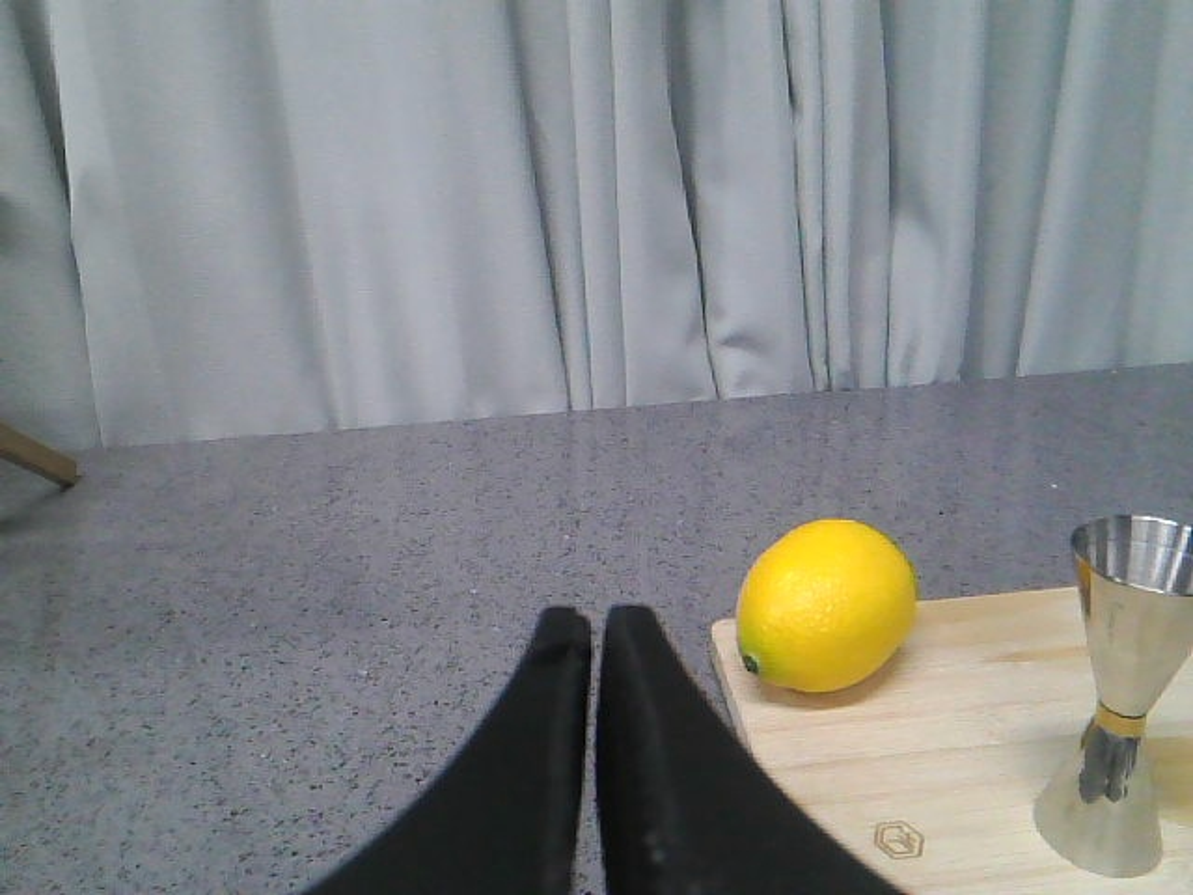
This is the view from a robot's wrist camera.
Relative to the camera, the jigger at column 1095, row 812 sits at a depth of 0.319 meters.
Relative to the camera, the lemon at column 826, row 605 sits at a depth of 0.377 meters.
The lemon at column 826, row 605 has a width of 0.075 meters.
Going straight from the jigger at column 1095, row 812 to the lemon at column 826, row 605 covers 0.113 meters.
